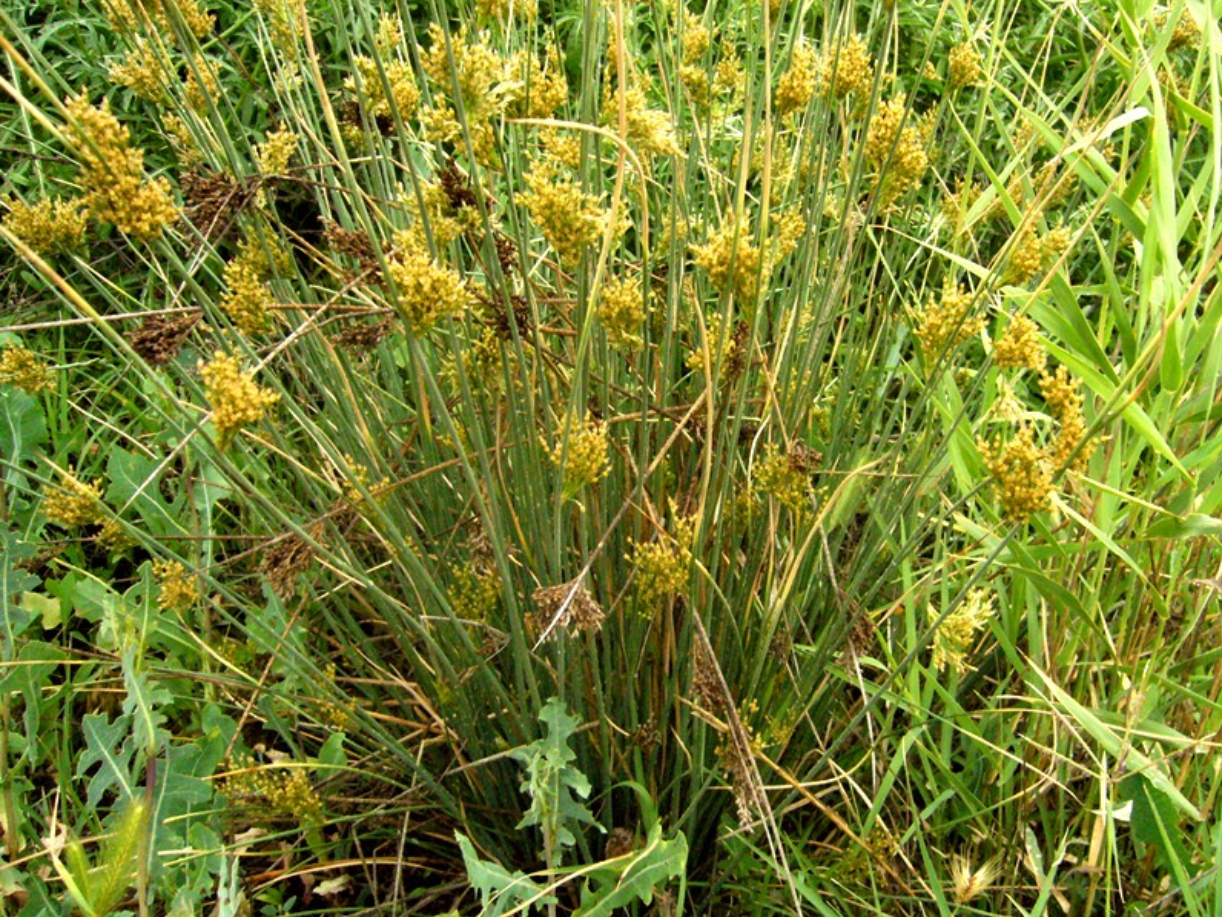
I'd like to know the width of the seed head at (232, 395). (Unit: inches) Approximately 1.6in.
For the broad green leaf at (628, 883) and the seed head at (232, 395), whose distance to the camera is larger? The broad green leaf.
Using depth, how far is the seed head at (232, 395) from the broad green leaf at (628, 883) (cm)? Approximately 39.7cm.
